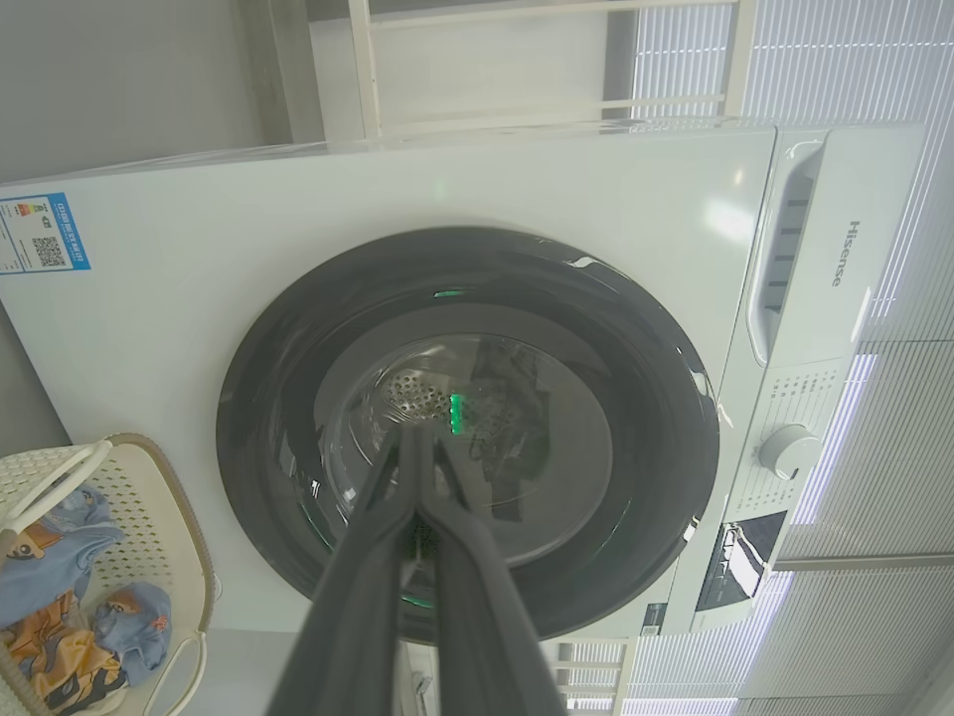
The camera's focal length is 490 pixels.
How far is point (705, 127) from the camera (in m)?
0.357
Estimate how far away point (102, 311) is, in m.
0.460
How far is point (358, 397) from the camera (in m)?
0.506
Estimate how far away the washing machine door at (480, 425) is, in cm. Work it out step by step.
Physical size ≈ 45.7 cm
Endpoints: (222, 383), (713, 464)
Size in pixels = √((713 − 222)² + (464 − 383)²) = 498 px
Distance from the camera = focal length × physical size / size in pixels = 490 × 45.7 / 498 = 45.0 cm
